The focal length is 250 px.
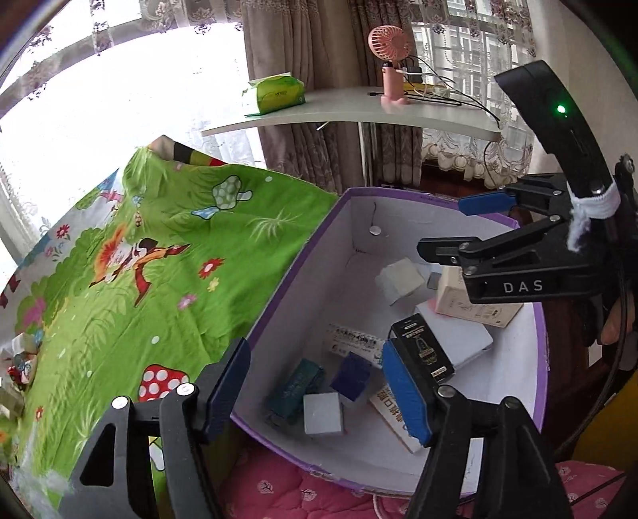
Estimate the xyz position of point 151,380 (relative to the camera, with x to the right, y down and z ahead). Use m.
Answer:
(-0.155, 0.099, 0.181)

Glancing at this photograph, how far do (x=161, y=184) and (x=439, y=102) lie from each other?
0.619 meters

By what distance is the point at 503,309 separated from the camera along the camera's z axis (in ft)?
0.692

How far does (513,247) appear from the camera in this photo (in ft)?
0.302

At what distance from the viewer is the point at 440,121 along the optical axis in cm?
28.7

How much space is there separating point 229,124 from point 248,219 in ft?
1.162

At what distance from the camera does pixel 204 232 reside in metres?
0.318

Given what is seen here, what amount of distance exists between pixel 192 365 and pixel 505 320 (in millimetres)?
333

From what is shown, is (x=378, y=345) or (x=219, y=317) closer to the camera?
(x=219, y=317)

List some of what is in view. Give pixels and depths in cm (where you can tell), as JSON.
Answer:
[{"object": "beige carton", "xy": [473, 309]}, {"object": "pale cube", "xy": [401, 280], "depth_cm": 28.0}, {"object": "purple-edged box", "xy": [287, 276], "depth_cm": 22.9}, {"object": "dark blue cube", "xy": [353, 377], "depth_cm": 24.5}, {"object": "grey cube", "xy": [323, 413], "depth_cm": 20.0}, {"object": "teal carton", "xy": [297, 385], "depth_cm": 23.5}]

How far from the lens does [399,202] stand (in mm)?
310

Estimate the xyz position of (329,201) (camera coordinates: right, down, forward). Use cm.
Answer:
(2.1, -10.3, 32.8)

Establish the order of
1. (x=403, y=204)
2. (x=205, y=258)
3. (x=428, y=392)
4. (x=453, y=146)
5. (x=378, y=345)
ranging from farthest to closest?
(x=453, y=146) → (x=403, y=204) → (x=205, y=258) → (x=378, y=345) → (x=428, y=392)

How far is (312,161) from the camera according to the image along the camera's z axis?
1033 millimetres

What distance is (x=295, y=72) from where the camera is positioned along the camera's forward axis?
0.715 m

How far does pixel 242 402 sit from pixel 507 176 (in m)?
1.728

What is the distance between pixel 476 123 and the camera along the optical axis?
276 millimetres

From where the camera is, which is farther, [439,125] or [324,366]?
[439,125]
